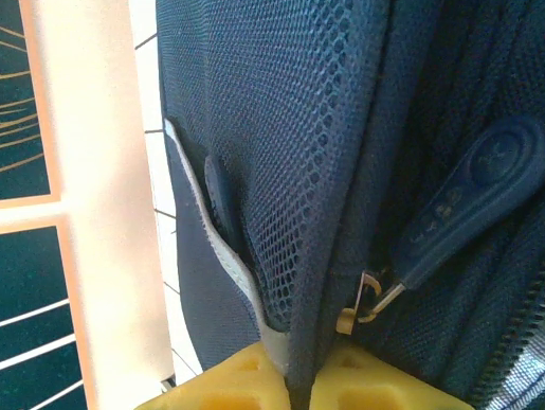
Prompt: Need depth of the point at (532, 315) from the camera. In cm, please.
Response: 7 cm

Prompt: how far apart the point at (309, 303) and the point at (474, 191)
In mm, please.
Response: 32 mm

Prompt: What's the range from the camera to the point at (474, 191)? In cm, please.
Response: 6 cm

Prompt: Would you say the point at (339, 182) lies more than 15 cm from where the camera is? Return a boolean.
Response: false

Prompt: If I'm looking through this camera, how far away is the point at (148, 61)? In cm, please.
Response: 48 cm

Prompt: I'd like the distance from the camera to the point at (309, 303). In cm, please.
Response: 7 cm

